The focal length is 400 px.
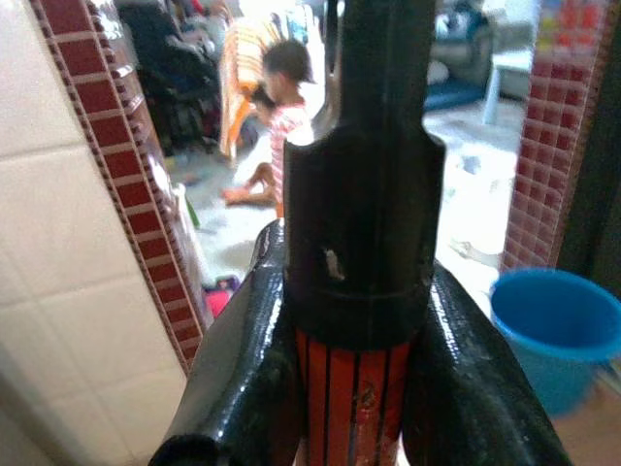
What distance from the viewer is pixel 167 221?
0.680m

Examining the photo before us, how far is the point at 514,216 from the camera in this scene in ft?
3.717

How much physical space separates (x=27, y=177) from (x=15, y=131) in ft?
0.225

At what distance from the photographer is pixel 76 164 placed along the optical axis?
0.602m

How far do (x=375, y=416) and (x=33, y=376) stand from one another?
3.074 feet

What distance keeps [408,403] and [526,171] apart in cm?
114.3

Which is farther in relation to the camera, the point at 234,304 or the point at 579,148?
the point at 579,148

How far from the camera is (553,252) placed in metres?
1.040

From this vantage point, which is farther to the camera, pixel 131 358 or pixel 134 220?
pixel 131 358

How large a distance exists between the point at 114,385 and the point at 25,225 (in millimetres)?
393

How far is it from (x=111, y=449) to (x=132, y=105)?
78.7 cm

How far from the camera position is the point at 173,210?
0.759m

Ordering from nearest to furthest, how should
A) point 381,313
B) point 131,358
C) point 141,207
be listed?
point 381,313, point 141,207, point 131,358

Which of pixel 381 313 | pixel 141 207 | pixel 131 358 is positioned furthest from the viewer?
pixel 131 358

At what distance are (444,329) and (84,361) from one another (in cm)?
89.9

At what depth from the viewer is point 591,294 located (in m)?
0.927

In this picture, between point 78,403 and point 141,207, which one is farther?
point 78,403

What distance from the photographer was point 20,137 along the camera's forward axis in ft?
1.861

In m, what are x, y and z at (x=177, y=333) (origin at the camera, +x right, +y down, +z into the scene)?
(-0.273, 0.207, 0.790)

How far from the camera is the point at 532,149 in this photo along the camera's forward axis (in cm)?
101.5

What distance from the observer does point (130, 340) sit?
78.3cm

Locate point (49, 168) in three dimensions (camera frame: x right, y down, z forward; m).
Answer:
(-0.398, -0.092, 0.595)

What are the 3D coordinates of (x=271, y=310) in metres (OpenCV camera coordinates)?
(-0.007, 0.013, 0.062)
